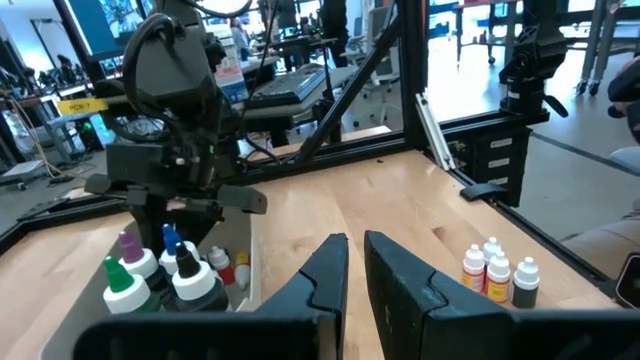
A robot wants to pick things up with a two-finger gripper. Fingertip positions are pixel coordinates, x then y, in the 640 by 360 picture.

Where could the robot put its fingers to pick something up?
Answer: [[456, 264], [550, 300]]

